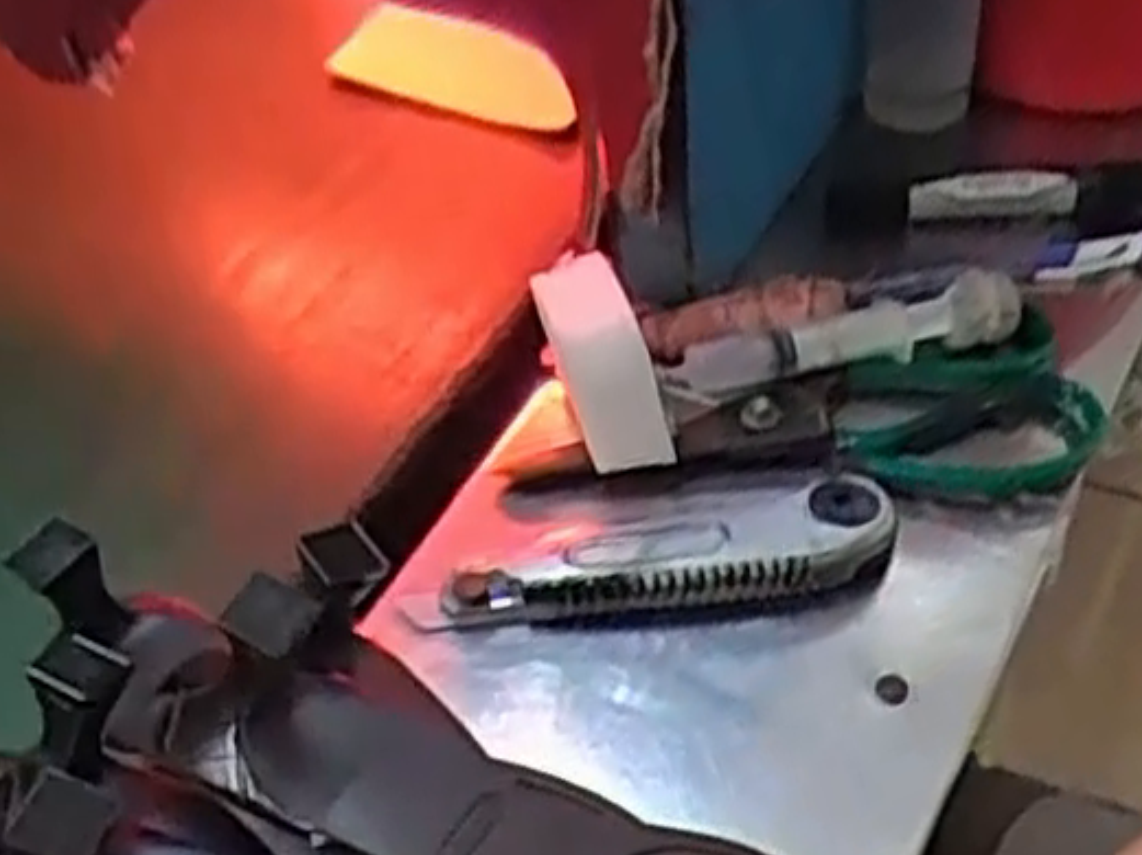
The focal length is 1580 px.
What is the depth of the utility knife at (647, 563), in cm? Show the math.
Edges: (398, 607), (898, 519)
True size across the view ≈ 16.5 cm
Apparent size = sqrt((898 - 398)^2 + (607 - 519)^2) = 508 px
Depth = focal length * true size / apparent size = 1580 * 16.5 / 508 = 51.3 cm
